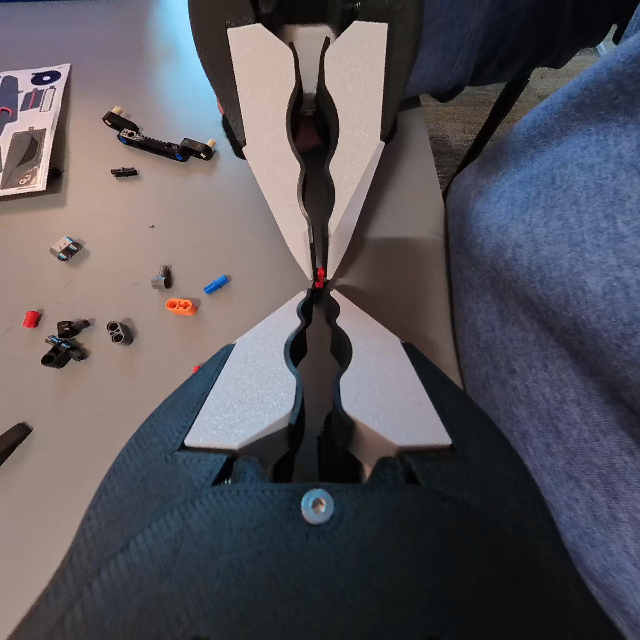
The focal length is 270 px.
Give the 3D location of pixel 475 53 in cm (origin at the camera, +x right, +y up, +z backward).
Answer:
(11.0, 18.9, -19.0)

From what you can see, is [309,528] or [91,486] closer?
[309,528]

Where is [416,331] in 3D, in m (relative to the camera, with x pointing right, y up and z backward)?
(0.059, -0.007, -0.166)

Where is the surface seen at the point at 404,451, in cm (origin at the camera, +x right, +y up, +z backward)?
(2.0, -3.1, -6.2)

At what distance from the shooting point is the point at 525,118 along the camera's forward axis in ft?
0.50

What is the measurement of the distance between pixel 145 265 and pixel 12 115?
0.18 m

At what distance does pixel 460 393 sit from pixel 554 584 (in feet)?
0.13

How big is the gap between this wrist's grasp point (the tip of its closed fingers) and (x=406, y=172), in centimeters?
13.0

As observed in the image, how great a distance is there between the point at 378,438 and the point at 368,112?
124 millimetres

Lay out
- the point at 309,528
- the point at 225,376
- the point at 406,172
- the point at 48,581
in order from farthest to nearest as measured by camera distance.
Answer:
the point at 406,172 > the point at 48,581 > the point at 225,376 > the point at 309,528

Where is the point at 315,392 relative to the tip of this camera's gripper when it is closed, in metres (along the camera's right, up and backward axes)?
(-0.002, -0.057, -0.001)

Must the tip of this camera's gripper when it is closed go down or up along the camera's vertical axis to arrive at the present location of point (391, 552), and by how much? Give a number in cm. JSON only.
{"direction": "down", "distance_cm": 5.3}

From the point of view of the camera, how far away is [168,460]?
0.06 m

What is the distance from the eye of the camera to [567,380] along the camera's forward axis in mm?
104

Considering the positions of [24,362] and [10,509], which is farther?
[24,362]

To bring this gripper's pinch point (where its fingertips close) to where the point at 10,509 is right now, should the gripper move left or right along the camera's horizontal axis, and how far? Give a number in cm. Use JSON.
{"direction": "left", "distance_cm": 15.2}

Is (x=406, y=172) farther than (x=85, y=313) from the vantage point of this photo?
Yes

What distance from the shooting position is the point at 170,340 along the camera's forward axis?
0.16 meters

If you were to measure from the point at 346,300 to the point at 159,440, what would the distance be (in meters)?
0.08

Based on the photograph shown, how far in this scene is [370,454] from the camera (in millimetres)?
68

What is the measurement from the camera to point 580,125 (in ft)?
0.39

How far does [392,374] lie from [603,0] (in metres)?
0.31

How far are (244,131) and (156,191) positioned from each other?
0.401 feet

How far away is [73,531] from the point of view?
130mm

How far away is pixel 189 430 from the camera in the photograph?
67mm

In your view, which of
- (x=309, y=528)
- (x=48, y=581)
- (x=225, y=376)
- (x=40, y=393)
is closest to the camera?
(x=309, y=528)

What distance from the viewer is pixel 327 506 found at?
0.165 feet
